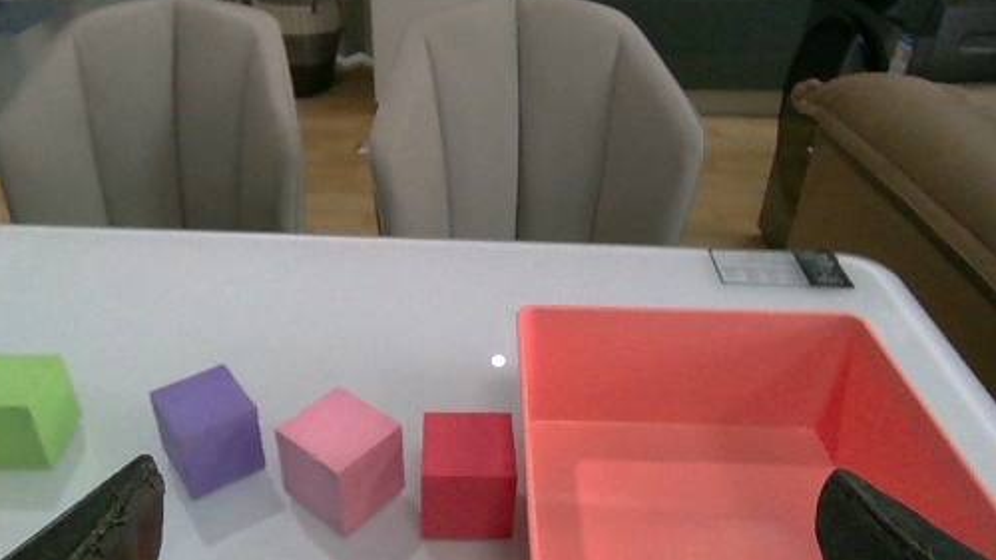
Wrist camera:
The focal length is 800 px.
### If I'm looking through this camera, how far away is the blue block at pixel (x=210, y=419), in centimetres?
About 55.2 cm.

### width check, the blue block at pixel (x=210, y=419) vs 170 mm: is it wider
Nope.

